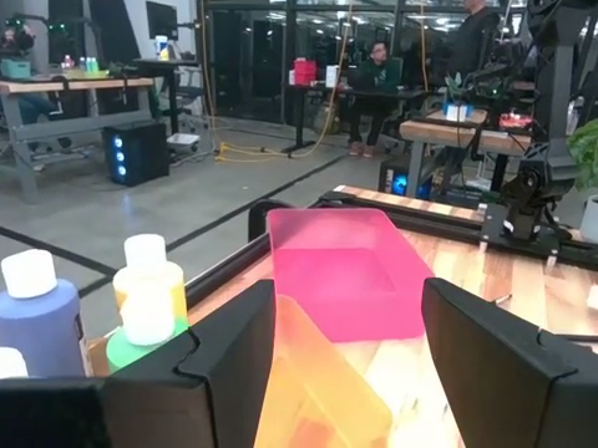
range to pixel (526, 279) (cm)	59
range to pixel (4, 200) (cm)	315
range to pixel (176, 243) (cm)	261
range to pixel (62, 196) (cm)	331
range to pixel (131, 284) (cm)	29
